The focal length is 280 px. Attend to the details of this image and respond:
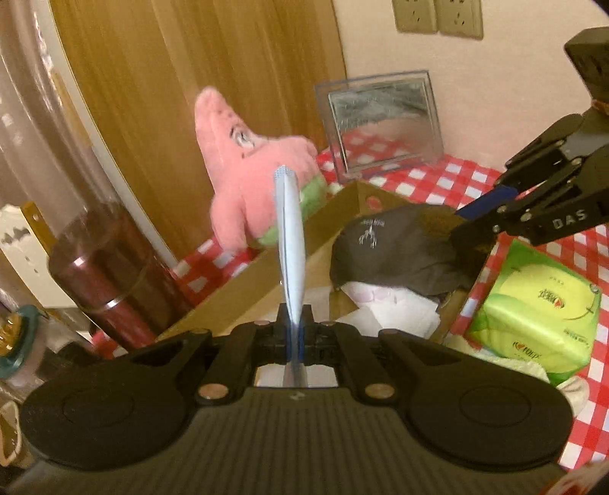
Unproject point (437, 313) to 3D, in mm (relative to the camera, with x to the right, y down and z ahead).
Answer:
(142, 73, 257)

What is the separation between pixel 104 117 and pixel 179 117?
0.110 metres

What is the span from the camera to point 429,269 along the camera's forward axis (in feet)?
0.862

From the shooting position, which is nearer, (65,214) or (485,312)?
(485,312)

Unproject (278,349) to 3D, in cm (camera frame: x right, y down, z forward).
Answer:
(-0.7, 4.0, 10.0)

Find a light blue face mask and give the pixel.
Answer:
(290, 244)

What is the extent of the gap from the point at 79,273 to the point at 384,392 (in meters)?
0.259

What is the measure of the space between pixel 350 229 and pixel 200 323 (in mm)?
207

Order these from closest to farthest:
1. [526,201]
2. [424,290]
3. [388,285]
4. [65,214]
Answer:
[526,201]
[424,290]
[388,285]
[65,214]

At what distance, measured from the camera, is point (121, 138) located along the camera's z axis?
302 millimetres

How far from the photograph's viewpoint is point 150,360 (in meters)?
0.074

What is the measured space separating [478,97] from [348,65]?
29.2cm

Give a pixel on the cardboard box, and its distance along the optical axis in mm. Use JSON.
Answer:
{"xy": [244, 282], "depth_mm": 323}

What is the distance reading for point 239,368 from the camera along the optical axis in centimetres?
7.0

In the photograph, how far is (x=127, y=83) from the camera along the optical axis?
274 mm

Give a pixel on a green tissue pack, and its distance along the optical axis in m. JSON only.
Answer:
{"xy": [537, 308], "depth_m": 0.177}

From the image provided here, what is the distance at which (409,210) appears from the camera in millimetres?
308

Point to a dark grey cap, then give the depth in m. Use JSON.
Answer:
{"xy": [396, 248], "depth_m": 0.296}

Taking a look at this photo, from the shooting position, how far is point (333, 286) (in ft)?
1.126

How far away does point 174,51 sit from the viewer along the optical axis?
0.973 ft

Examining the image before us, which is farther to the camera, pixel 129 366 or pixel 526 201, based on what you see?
pixel 526 201
